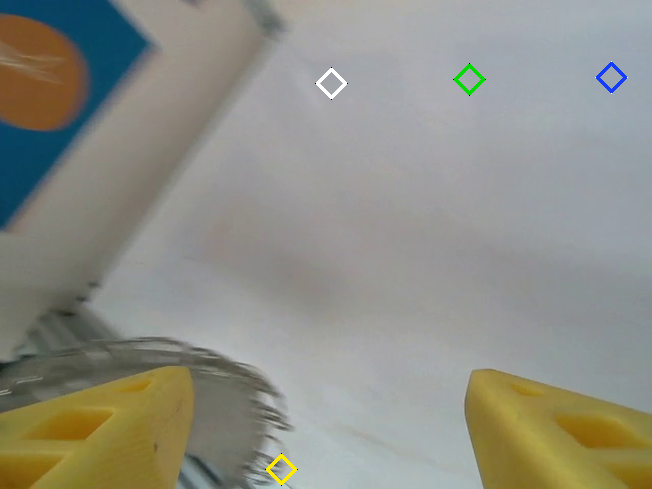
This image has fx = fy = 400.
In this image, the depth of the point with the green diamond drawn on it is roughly 466 mm.
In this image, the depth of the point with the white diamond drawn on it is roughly 601 mm.
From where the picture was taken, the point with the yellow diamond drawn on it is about 341 mm away.
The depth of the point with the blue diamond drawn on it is 376 mm.
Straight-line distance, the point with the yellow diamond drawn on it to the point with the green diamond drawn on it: 456 mm.
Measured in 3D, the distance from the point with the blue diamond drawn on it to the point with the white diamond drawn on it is 355 mm.
